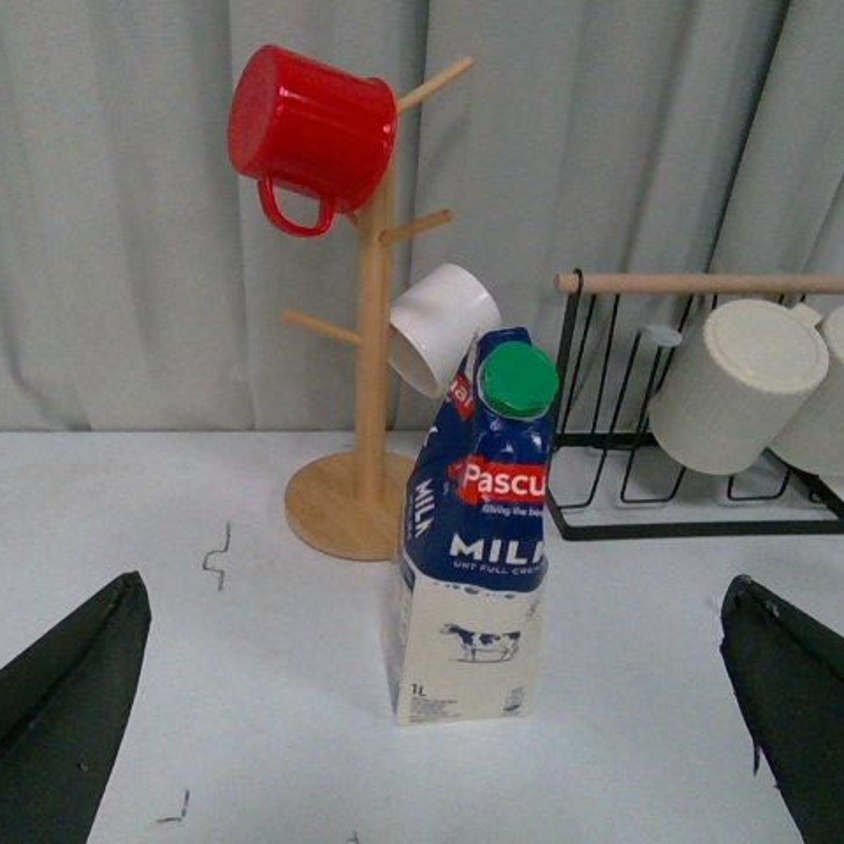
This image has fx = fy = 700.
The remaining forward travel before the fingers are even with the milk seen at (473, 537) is 5.8 inches.
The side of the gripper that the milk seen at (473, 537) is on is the right.
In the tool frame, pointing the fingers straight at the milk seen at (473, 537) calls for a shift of 1.5 inches to the right and 4.3 inches down.
